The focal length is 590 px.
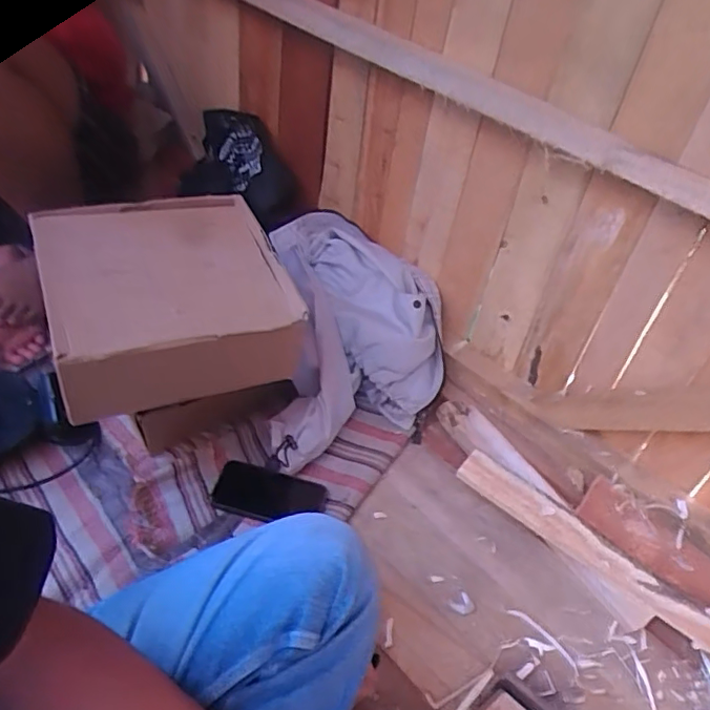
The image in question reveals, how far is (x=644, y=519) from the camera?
796 millimetres

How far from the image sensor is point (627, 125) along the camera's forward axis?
0.715 meters

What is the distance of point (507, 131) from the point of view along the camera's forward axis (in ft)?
2.516

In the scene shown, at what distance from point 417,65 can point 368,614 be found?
70.7 cm

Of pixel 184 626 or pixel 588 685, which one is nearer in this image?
pixel 184 626

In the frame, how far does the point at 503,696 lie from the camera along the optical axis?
62.3 centimetres

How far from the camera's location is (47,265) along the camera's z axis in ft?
2.128

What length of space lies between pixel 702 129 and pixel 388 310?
18.28 inches

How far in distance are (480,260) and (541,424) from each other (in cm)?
27.3

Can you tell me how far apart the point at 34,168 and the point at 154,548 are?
564mm

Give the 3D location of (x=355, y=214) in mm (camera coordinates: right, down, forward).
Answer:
(1, -254, 1071)

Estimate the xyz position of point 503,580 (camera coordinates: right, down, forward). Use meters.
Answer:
(0.193, 0.293, 0.768)

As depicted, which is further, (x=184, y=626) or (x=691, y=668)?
(x=691, y=668)

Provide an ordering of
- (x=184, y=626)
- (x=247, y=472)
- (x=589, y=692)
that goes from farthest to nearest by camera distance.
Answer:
(x=247, y=472) > (x=589, y=692) > (x=184, y=626)

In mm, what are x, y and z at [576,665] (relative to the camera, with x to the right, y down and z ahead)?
(262, 367, 700)

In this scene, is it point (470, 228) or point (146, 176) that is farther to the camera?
point (146, 176)

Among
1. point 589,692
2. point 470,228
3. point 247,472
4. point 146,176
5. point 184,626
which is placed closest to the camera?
point 184,626

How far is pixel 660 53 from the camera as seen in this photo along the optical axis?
0.651 meters

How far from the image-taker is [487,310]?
957 mm

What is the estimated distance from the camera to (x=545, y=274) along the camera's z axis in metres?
0.868

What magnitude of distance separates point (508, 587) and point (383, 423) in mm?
285

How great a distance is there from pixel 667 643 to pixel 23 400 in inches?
35.77

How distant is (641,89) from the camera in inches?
26.87
